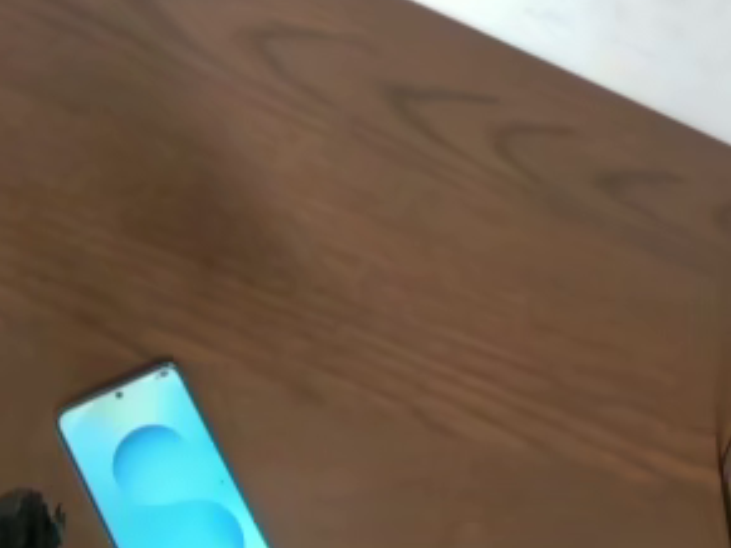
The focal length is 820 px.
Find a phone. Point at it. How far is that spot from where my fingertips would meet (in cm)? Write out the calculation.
Where the fingertips would meet: pixel (412, 541), depth ~ 9.5 cm
Phone: pixel (154, 473), depth ~ 42.4 cm
Ahead = object depth - fingertip depth = 42.4 - 9.5 = 32.9 cm
Right of the fingertips ~ -13.8 cm
Down from the fingertips ~ 8.2 cm
Straight-line distance = sqrt(ahead**2 + right**2 + down**2) = sqrt(32.9**2 + (-13.8)**2 + 8.2**2) = 36.6 cm
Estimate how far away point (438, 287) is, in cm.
56.6
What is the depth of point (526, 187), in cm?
64.8
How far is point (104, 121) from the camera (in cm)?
50.1
